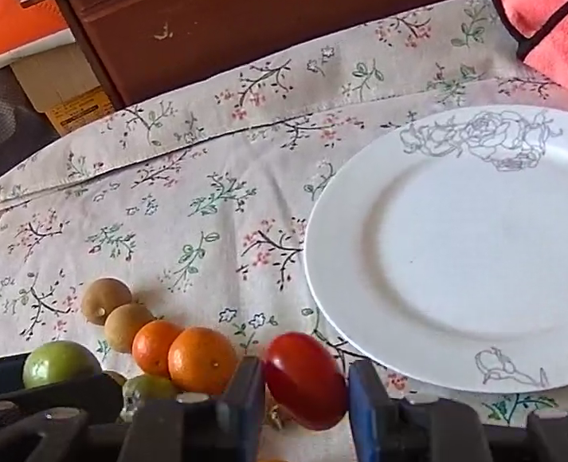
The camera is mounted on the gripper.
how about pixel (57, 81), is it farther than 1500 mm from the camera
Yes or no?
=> no
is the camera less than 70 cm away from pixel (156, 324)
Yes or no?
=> yes
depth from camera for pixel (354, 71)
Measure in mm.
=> 429 mm
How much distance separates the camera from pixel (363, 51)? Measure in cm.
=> 42.1 cm
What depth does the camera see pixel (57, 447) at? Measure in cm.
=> 7.9 cm
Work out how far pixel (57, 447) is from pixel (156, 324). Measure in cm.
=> 22.1 cm
